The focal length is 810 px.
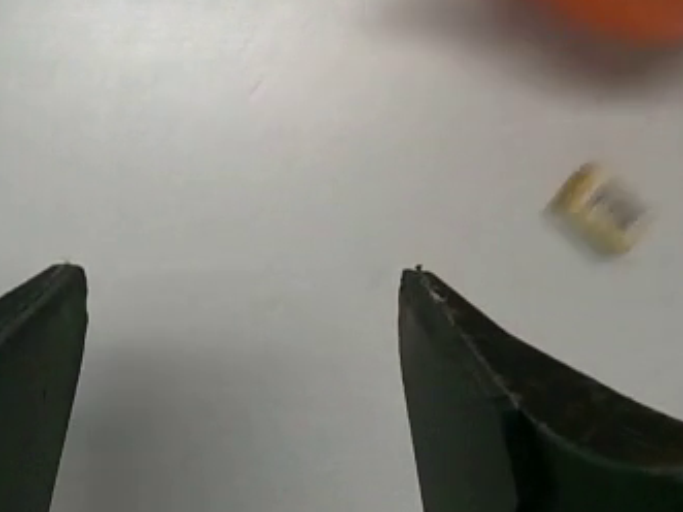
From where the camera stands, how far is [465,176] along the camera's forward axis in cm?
32.3

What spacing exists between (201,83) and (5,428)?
209mm

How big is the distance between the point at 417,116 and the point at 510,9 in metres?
0.058

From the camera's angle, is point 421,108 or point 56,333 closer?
point 56,333

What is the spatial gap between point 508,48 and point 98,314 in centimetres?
19.0

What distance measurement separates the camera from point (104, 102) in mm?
288

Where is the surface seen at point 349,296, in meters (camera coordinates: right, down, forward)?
(0.003, 0.015, 0.316)

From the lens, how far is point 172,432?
30.3 cm

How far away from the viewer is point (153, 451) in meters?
0.302

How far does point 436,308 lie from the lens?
0.122m

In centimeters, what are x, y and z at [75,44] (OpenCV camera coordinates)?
(-9.7, -7.7, 28.4)

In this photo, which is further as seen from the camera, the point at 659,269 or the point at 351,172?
the point at 659,269

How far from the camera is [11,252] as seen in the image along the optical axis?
28.4 cm

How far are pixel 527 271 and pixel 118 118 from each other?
0.560ft

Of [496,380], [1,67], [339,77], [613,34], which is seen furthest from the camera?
[613,34]

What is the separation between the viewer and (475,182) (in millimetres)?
325

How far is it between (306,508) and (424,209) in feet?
0.406

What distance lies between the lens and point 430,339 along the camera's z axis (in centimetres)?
12.4

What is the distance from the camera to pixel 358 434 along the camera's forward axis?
1.052 ft

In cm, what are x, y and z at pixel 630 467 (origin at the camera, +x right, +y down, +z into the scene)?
(1.9, 1.4, 5.7)

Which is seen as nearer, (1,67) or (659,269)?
(1,67)

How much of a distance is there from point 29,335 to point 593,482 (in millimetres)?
82

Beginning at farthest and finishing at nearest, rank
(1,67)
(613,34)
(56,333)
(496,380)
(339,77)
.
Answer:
(613,34) → (339,77) → (1,67) → (56,333) → (496,380)
